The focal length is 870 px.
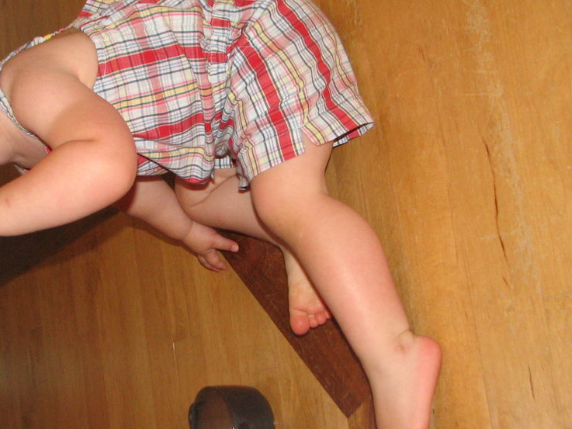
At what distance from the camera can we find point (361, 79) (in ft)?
3.87

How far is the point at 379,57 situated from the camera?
1.15 metres

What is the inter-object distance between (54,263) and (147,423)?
0.54 metres

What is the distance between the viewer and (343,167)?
1215 mm

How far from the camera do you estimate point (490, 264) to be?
984 mm

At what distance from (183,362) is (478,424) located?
71cm

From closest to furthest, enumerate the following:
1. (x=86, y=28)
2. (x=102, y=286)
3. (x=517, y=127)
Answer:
1. (x=517, y=127)
2. (x=86, y=28)
3. (x=102, y=286)

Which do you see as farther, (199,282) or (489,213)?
(199,282)

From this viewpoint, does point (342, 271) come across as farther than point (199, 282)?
No

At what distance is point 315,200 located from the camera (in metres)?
1.07

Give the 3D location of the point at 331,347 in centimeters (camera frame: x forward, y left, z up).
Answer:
(122, -6, -19)

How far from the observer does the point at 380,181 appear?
3.76ft

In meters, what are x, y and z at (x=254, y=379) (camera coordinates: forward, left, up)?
(1.40, 0.05, -0.27)

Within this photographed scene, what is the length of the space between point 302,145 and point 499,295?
296mm

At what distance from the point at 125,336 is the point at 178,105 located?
0.76 metres

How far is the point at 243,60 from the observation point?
1.12 meters

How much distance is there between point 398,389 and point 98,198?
0.40 m

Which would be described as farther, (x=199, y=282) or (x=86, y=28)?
(x=199, y=282)

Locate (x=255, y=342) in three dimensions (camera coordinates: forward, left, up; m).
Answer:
(1.40, 0.05, -0.21)

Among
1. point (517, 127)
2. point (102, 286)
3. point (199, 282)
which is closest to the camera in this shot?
point (517, 127)

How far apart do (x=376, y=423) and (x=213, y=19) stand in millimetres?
562

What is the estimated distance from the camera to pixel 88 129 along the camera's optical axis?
939 millimetres

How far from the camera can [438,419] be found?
104 cm
